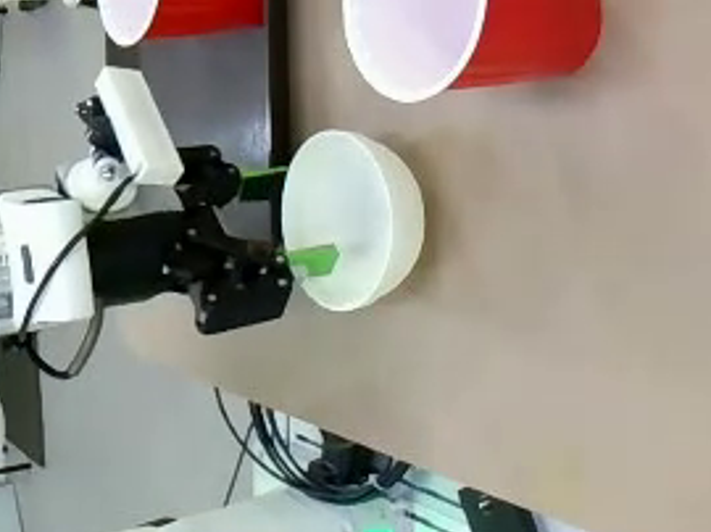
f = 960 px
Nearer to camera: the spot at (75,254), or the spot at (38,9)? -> spot at (75,254)
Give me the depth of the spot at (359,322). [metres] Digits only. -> 0.663
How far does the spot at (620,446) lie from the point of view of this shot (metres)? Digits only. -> 0.490
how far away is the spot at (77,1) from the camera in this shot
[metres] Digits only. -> 2.959
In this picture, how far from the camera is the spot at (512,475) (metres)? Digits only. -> 0.556
